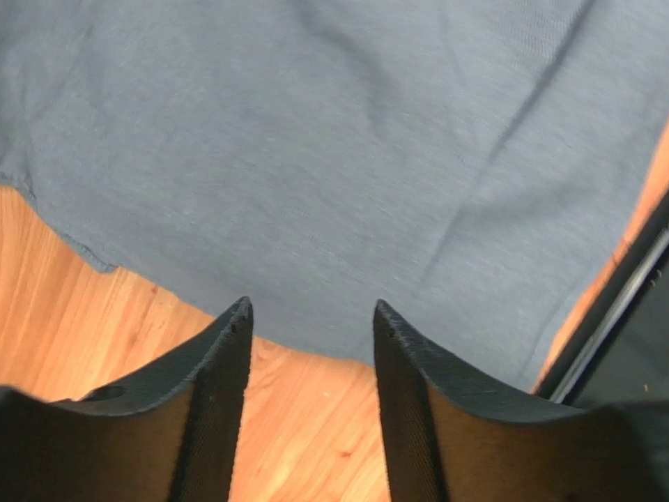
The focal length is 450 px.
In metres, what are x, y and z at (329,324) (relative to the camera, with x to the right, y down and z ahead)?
(-0.004, 0.047, 0.292)

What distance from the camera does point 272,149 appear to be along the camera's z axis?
10.65 inches

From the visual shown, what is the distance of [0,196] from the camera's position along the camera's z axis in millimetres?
275

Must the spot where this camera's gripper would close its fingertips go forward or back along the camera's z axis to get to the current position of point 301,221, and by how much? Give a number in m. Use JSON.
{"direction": "forward", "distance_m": 0.130}

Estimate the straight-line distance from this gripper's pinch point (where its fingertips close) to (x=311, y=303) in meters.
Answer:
0.141

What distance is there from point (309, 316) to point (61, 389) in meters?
0.177

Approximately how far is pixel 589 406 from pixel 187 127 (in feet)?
1.023

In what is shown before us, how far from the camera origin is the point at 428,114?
10.61 inches

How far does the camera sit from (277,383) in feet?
0.979

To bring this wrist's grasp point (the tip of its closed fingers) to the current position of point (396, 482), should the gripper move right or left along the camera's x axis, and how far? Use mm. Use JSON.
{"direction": "right", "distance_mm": 21}

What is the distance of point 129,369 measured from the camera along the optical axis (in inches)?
11.64

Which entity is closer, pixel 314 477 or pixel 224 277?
pixel 224 277

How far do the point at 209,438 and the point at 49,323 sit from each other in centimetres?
26.7

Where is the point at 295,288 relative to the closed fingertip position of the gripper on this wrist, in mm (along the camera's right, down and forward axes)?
(-18, 3, 138)

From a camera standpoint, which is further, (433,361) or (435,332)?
(435,332)

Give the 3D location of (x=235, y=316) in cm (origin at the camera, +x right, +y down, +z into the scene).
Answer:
(-2.8, 1.9, 12.6)

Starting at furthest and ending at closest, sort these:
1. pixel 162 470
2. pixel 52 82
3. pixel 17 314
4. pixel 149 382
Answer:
pixel 17 314 > pixel 52 82 > pixel 149 382 > pixel 162 470

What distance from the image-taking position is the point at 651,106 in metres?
0.271

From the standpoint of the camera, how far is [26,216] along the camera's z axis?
27.7cm

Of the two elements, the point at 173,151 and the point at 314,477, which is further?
the point at 314,477

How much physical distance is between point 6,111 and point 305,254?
0.203m

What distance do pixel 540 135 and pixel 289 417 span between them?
23.8 cm

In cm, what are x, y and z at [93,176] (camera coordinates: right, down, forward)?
(-15.0, -4.6, 27.3)

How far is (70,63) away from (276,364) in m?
0.224

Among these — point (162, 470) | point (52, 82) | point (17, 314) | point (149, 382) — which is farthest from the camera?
point (17, 314)

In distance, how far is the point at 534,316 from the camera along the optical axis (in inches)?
11.50

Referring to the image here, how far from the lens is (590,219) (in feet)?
0.924
